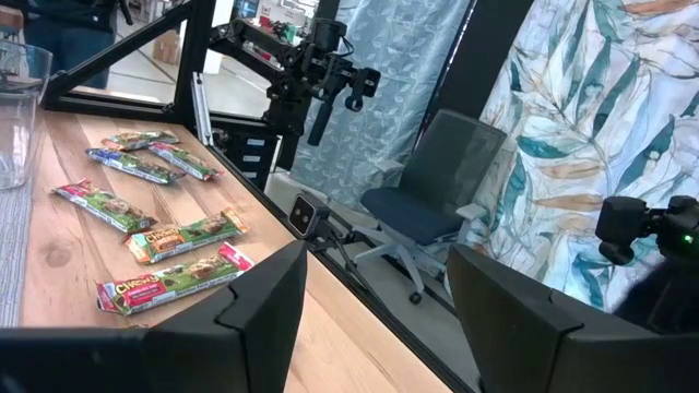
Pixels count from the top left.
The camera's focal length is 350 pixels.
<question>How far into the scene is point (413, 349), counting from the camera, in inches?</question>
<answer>14.1</answer>
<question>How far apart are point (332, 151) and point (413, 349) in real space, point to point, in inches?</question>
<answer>100.2</answer>
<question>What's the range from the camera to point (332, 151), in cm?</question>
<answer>283.5</answer>
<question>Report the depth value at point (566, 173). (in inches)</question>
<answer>59.8</answer>
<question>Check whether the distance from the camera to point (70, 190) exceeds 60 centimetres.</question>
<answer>Nope.</answer>
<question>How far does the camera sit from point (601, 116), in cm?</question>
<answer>143.2</answer>
